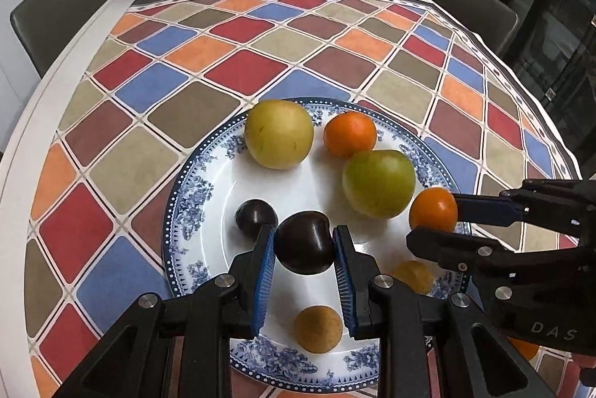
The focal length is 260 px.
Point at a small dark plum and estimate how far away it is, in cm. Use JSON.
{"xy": [254, 215], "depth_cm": 14.6}
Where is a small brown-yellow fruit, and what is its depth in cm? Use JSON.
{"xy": [319, 329], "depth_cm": 11.3}
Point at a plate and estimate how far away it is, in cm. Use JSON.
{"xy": [184, 218], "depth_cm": 15.1}
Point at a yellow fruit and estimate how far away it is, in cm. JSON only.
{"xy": [278, 133], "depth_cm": 15.7}
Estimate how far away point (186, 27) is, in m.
0.306
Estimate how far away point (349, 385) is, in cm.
10.5
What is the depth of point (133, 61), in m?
0.255
